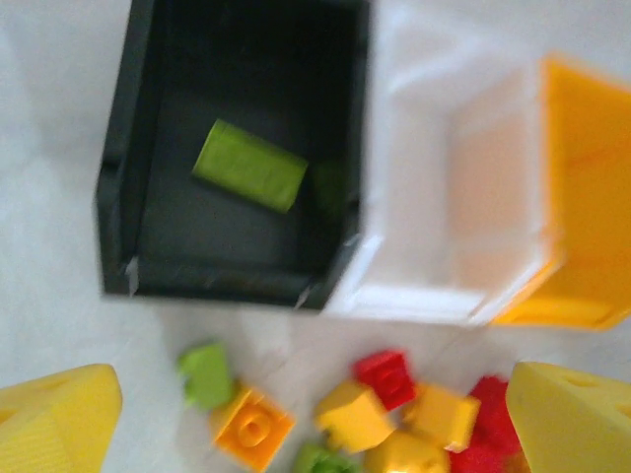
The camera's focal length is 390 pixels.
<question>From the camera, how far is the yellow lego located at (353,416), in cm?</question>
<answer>approximately 23 centimetres</answer>
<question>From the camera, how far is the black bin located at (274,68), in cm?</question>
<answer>approximately 27 centimetres</answer>
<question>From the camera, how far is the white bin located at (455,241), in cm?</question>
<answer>approximately 29 centimetres</answer>
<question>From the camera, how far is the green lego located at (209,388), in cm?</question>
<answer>approximately 21 centimetres</answer>
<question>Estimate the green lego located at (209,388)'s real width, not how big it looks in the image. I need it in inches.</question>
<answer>approximately 1 inch</answer>
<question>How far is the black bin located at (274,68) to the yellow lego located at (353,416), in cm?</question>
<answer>approximately 24 centimetres</answer>
